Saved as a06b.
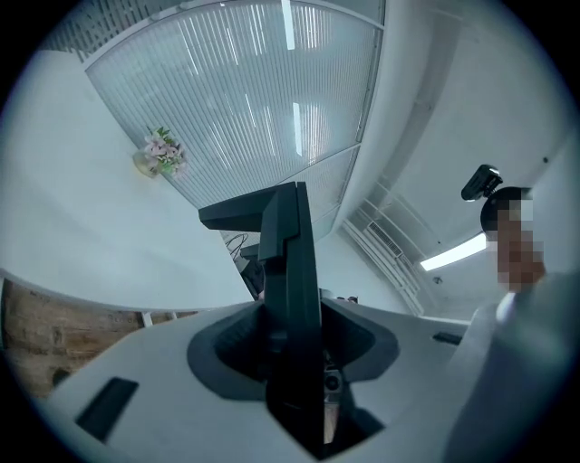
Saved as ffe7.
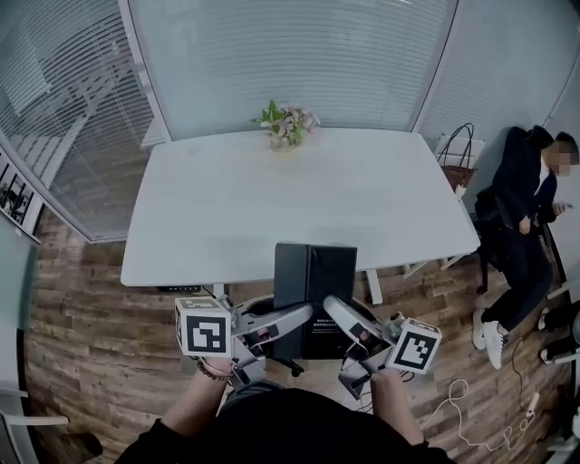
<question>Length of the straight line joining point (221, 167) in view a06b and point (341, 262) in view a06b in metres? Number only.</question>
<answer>2.76</answer>
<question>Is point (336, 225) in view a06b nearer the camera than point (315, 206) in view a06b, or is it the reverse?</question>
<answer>point (315, 206) in view a06b</answer>
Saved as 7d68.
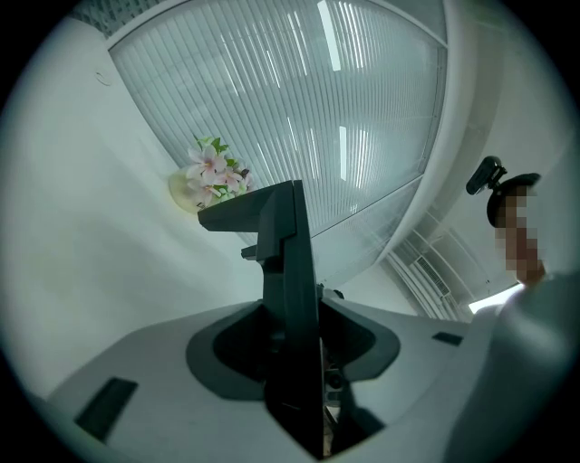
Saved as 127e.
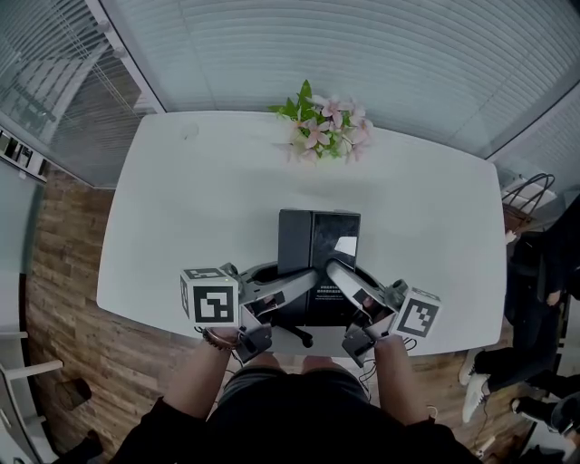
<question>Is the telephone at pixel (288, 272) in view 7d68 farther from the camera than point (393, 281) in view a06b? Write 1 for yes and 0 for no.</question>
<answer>0</answer>
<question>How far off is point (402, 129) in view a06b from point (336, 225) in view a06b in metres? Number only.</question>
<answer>2.05</answer>
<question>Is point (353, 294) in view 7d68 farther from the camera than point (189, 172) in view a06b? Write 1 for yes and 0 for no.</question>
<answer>1</answer>
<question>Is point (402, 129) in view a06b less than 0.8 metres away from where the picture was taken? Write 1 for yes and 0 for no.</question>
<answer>0</answer>
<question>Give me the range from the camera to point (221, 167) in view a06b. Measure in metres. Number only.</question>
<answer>0.65</answer>
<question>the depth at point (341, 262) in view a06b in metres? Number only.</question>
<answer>2.76</answer>
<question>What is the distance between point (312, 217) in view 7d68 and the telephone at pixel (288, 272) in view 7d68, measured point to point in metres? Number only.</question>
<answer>0.65</answer>
